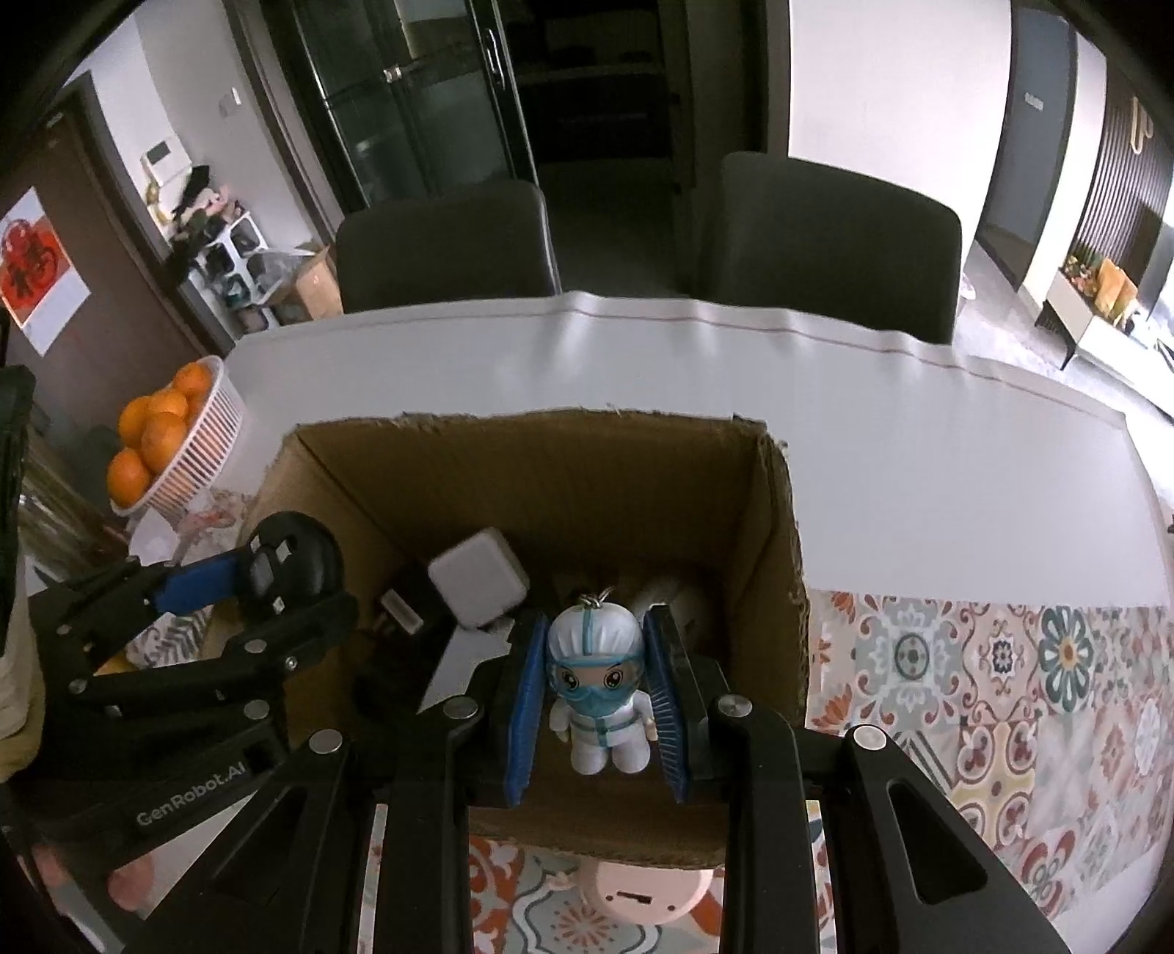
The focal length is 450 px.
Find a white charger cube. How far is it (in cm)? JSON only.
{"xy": [478, 577], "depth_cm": 23.5}
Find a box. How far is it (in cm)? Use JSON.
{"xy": [605, 492], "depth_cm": 20.7}
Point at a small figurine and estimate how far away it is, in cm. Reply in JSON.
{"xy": [593, 641], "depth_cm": 10.4}
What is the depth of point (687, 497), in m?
0.20
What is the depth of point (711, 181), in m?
1.12
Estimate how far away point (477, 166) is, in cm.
111.0
